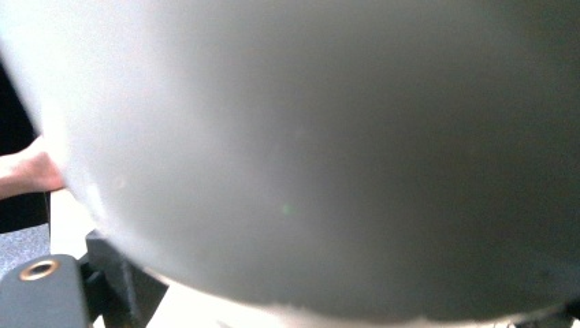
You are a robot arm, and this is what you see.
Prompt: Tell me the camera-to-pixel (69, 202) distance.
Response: roughly 370 millimeters

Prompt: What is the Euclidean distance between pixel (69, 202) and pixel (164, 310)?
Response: roughly 238 millimeters

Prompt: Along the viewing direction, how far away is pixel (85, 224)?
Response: roughly 330 millimeters

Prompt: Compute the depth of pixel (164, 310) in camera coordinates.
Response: roughly 228 millimeters

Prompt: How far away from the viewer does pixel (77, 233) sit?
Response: roughly 318 millimeters

